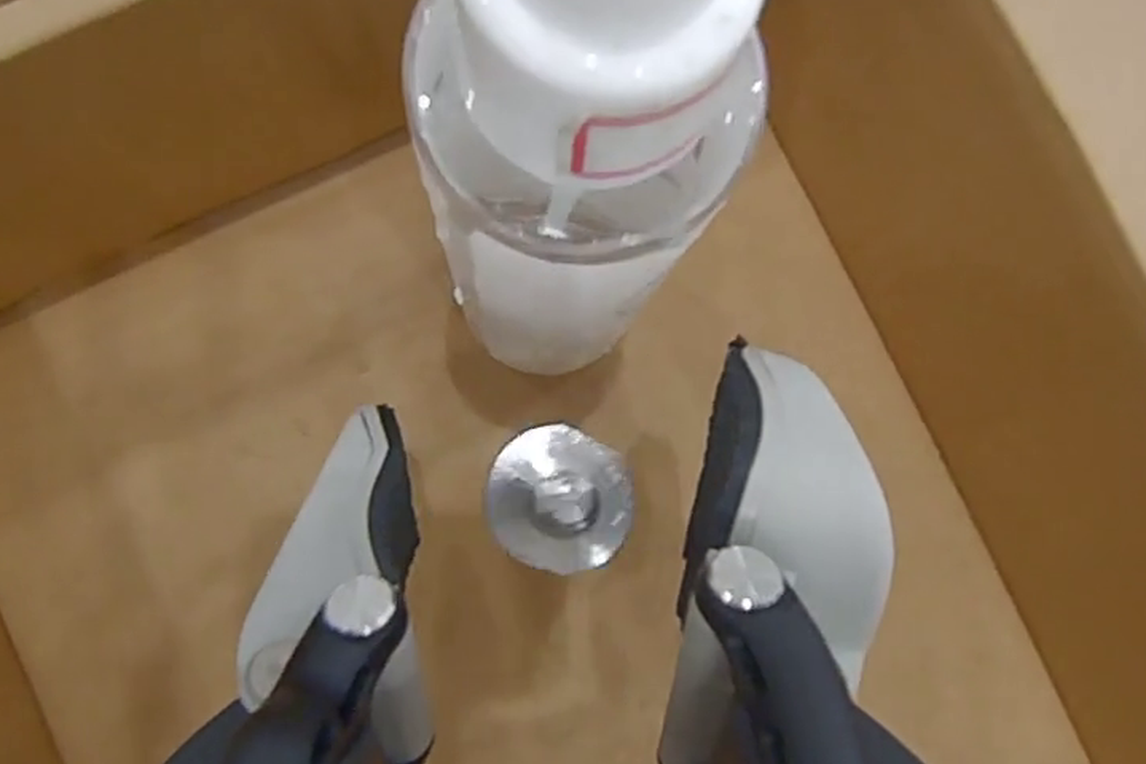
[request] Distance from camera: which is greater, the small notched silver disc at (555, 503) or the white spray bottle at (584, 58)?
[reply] small notched silver disc
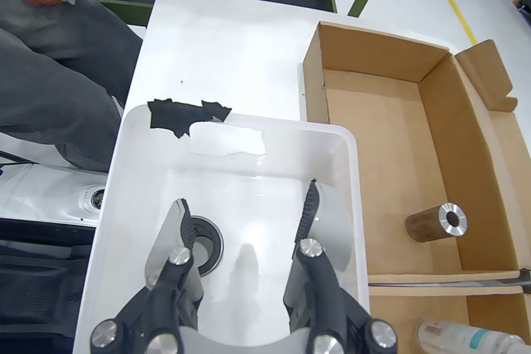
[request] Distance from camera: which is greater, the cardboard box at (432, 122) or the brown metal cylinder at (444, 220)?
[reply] cardboard box
